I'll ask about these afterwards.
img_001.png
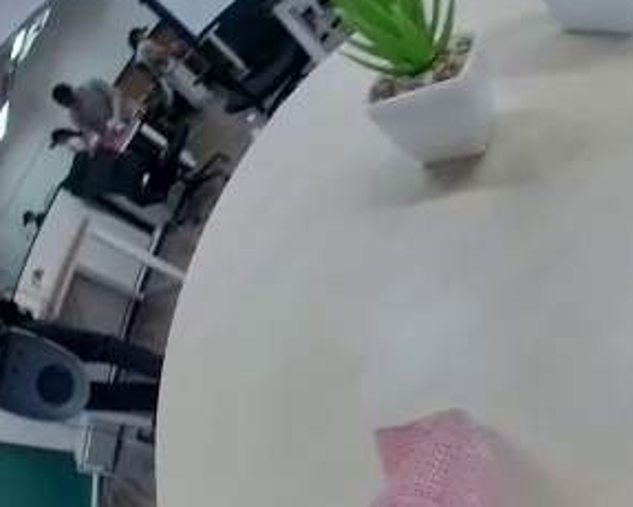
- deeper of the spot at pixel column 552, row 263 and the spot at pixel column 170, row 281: spot at pixel column 170, row 281
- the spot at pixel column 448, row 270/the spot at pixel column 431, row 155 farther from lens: spot at pixel column 431, row 155
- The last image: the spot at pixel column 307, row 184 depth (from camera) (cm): 27
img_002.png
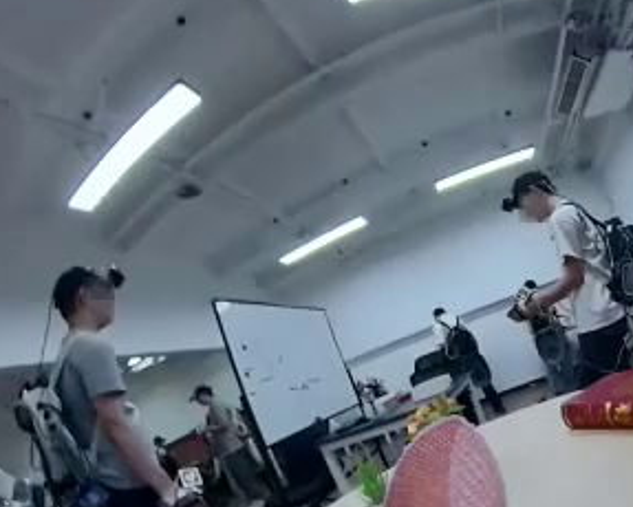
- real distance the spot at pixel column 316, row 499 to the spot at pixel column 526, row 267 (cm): 422
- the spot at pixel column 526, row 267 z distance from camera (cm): 431
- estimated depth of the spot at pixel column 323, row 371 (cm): 263
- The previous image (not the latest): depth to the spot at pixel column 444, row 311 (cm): 13
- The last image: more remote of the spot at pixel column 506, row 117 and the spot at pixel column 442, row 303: spot at pixel column 442, row 303
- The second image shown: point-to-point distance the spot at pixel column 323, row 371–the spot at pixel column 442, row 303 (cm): 270
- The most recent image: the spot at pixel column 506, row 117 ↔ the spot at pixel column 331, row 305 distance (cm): 358
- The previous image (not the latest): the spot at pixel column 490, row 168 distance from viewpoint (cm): 16
